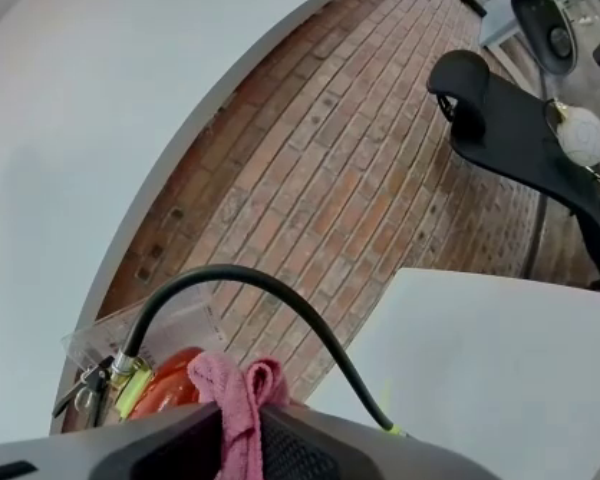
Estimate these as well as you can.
What's the distance from my viewpoint to point (108, 270)? Answer in inches.
Answer: Seen from the camera, point (108, 270) lies at a depth of 15.8 in.
What depth does the camera see point (418, 303) at? Answer in inches.
Answer: In camera coordinates, point (418, 303) has a depth of 20.6 in.
Order point (208, 330) and point (71, 152) by distance to the camera: which is closest?
Answer: Checking point (208, 330) against point (71, 152), the one with less depth is point (208, 330).
Looking at this photo, would you say point (99, 406) is nearer to the camera than point (141, 115)? Return a boolean.
Answer: True
What is the distance between the camera and point (234, 199)? Answer in inches.
Answer: The distance from the camera to point (234, 199) is 23.2 in.
how far is point (141, 115) from point (418, 303) in real life
Answer in inches.
Answer: The actual distance between point (418, 303) and point (141, 115) is close to 31.5 in.
